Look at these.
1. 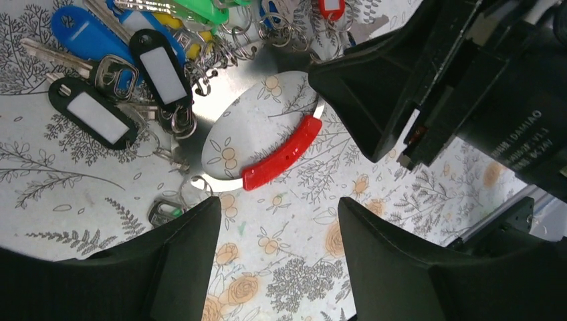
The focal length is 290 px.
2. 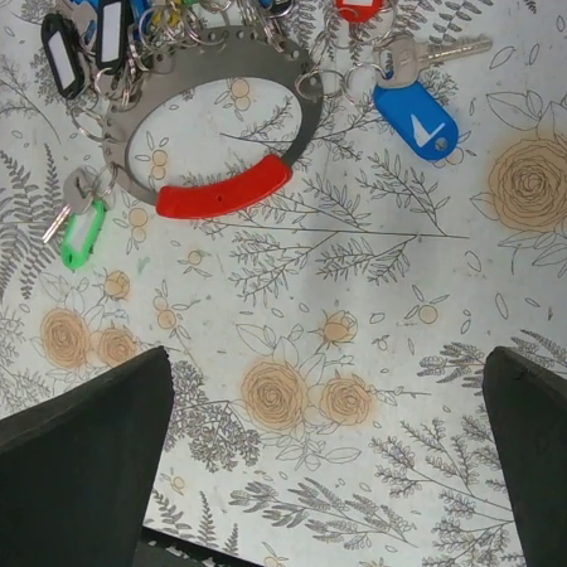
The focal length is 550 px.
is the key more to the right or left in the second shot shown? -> Right.
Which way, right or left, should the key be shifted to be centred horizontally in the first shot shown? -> Right.
